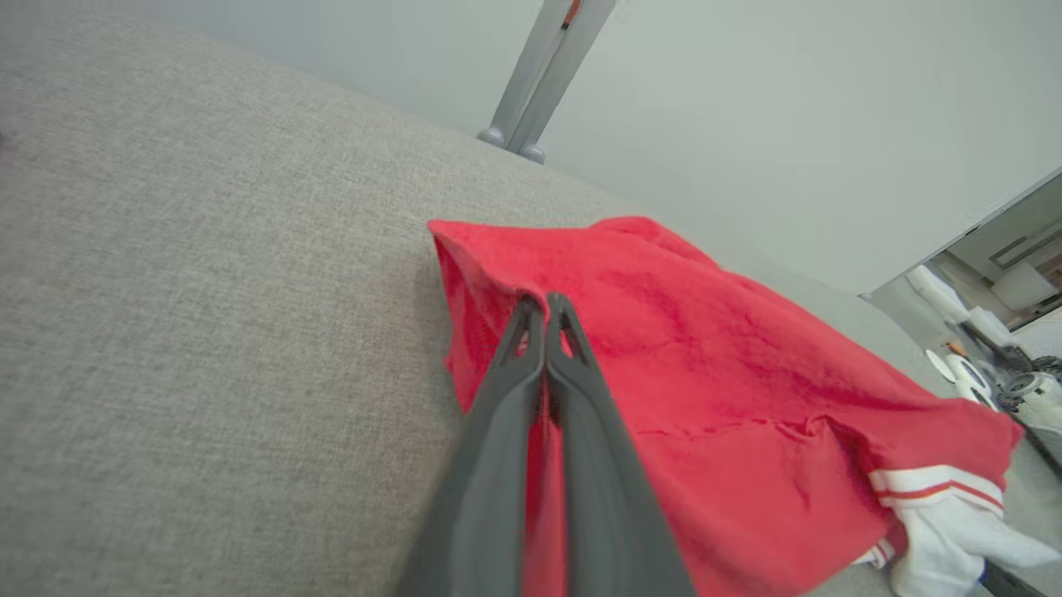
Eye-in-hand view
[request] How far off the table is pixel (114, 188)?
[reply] Relative to the table, the height of pixel (114, 188) is 0.0 centimetres.
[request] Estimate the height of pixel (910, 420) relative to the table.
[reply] Pixel (910, 420) is 2.8 centimetres above the table.
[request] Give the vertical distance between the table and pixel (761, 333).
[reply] Pixel (761, 333) is 3.6 centimetres above the table.
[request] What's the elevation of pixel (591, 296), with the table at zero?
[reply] Pixel (591, 296) is 3.3 centimetres above the table.
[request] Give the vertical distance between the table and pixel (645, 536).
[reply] Measured up from the table, pixel (645, 536) is at 9.0 centimetres.
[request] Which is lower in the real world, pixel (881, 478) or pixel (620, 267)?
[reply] The one that's lower is pixel (881, 478).
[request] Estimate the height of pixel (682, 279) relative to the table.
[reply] Pixel (682, 279) is 4.5 centimetres above the table.
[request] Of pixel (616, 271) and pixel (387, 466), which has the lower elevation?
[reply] The one that's lower is pixel (387, 466).
